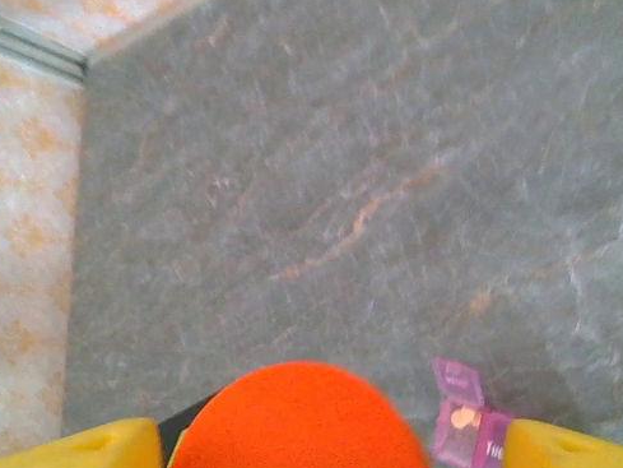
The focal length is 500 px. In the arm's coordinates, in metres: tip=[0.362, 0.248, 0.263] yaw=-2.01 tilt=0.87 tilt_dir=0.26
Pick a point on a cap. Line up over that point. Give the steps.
Cap: at (300, 466)
Spot straight below the gripper: (334, 444)
Gap right in the picture ≈ -0.004 m
Gap up in the picture ≈ -0.003 m
Picture right, in the arm's axes = (cos(yaw), sin(yaw)) = (cos(-2.01), sin(-2.01)) = (-0.425, -0.905)
Picture up, in the arm's axes = (-sin(yaw), cos(yaw)) = (0.905, -0.425)
Move = gap right × picture right + gap up × picture up = -0.004 × (-0.425, -0.905) + (-0.003) × (0.905, -0.425) = (-0.001, 0.005) m
New position = tip + move = (0.362, 0.248) + (-0.001, 0.005) = (0.361, 0.253) m
Distance to move = √((-0.001)² + 0.005²) = 0.005 m
Lined up before moving (within 0.02 m)? 0.005 < 0.02, so yes
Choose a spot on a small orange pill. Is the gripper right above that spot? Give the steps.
Small orange pill: at (465, 421)
Spot straight below the gripper: (334, 444)
Gap right in the picture ≈ -0.071 m (measured in the arm's xy plane; from this camera angle, the point appears right of the landing spot)
Gap up in the picture ≈ -0.028 m (measured in the arm's xy plane; from this camera angle, the point appears above the landing spot)
Picture right, in the arm's axes = (cos(yaw), sin(yaw)) = (cos(-2.01), sin(-2.01)) = (-0.425, -0.905)
Picture up, in the arm's axes = (-sin(yaw), cos(yaw)) = (0.905, -0.425)
Move = gap right × picture right + gap up × picture up = -0.071 × (-0.425, -0.905) + (-0.028) × (0.905, -0.425) = (0.005, 0.076) m
New position = tip + move = (0.362, 0.248) + (0.005, 0.076) = (0.367, 0.324) m
Distance to move = √(0.005² + 0.076²) = 0.076 m
Lined up (within 0.02 m)? 0.076 ≥ 0.02, so no
